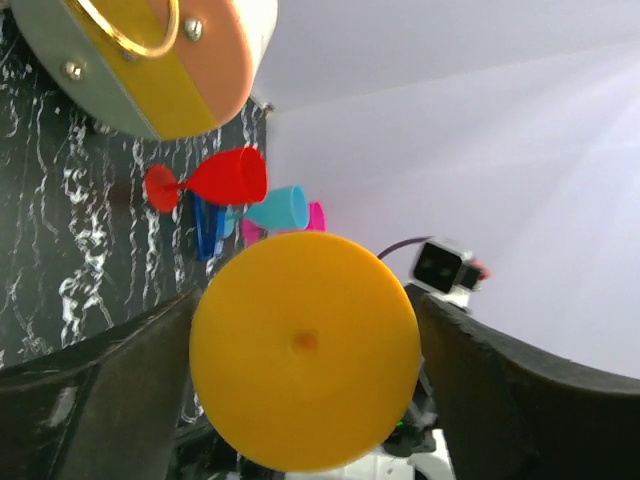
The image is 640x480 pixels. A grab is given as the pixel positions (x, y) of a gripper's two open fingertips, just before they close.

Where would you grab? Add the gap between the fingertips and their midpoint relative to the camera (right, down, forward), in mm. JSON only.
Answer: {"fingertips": [[183, 156], [197, 214]], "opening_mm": 90, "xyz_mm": [-187, -87, 600]}

